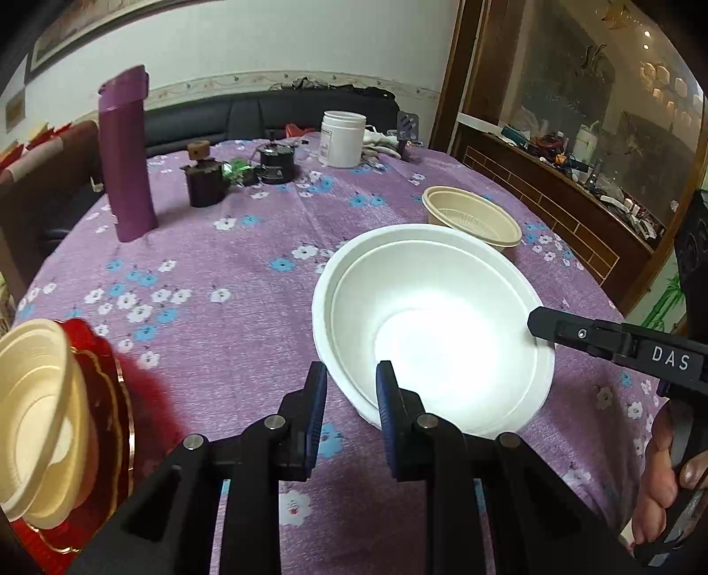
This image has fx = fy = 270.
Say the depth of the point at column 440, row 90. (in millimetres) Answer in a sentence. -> As far as I can tell, the point at column 440, row 90 is 1456 millimetres from the camera.
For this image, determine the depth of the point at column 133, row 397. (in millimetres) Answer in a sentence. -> Seen from the camera, the point at column 133, row 397 lies at a depth of 141 millimetres.
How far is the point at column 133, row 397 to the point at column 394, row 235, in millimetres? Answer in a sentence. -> A straight line from the point at column 133, row 397 to the point at column 394, row 235 would be 229 millimetres long.
